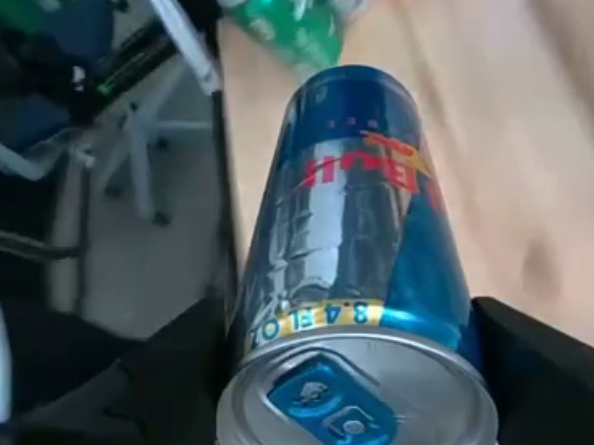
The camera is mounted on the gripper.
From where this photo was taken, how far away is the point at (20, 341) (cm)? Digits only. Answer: 68.0
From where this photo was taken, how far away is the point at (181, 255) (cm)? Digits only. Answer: 189.6
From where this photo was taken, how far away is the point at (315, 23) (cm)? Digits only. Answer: 47.7
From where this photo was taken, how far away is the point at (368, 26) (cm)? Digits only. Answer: 51.2
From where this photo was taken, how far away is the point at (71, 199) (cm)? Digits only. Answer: 248.2
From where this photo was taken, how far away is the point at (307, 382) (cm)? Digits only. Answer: 8.5
